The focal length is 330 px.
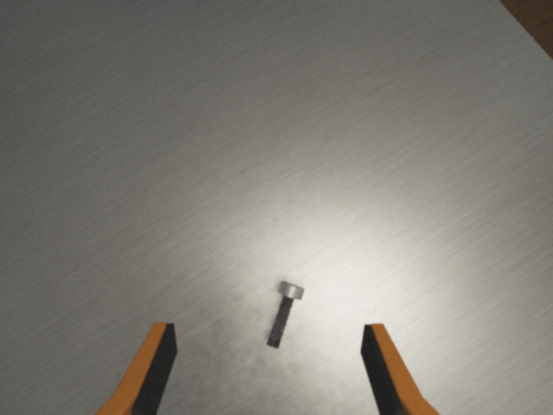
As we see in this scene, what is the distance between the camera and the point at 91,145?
0.23 metres

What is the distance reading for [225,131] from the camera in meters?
0.22

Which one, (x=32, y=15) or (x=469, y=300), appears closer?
(x=469, y=300)

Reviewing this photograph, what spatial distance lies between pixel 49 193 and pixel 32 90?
79 mm

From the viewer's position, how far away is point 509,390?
18.9 centimetres

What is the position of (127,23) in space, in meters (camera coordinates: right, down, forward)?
(-0.109, -0.135, 0.243)

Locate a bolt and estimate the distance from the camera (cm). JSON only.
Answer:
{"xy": [283, 311], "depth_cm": 19.1}

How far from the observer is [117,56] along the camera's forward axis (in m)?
0.24

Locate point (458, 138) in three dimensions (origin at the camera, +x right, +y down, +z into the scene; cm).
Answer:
(12.0, -4.5, 21.8)

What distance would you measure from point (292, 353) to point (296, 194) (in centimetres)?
9.6

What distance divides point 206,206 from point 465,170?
0.17m

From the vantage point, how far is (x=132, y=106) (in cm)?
23.0

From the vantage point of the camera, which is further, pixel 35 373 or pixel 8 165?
pixel 8 165

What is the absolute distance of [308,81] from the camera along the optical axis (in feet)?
0.75

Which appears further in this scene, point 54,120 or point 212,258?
point 54,120

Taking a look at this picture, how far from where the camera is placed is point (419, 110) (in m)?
0.22

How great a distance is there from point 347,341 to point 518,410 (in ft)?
0.33

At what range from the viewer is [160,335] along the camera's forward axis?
10.7cm
